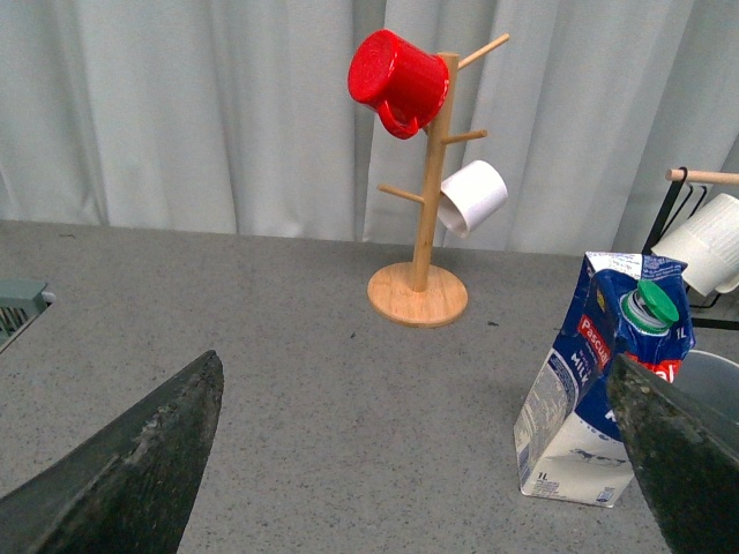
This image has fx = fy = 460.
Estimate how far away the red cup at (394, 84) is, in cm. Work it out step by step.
Physical size ≈ 9.4 cm
Opposite edges: (351, 62), (440, 108)
Size in pixels = √((440 − 351)² + (108 − 62)²) = 100 px
Depth = focal length × physical size ÷ size in pixels = 460 × 9.4 ÷ 100 = 43.2 cm
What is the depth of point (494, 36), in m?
0.547
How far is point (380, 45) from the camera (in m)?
0.407
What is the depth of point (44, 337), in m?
0.503
